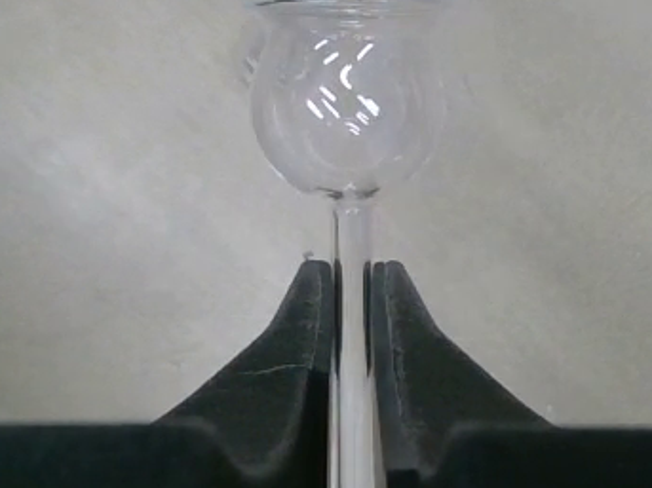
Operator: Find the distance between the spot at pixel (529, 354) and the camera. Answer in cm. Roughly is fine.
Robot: Depth: 24 cm.
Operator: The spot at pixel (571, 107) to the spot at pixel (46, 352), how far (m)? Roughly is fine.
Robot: Around 0.17 m.
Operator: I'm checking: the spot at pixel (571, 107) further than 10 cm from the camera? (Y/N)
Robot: Y
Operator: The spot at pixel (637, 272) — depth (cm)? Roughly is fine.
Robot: Maybe 23 cm.
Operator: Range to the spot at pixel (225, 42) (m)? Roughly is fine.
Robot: It's roughly 0.24 m from the lens.
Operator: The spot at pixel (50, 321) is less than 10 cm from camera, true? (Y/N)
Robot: N
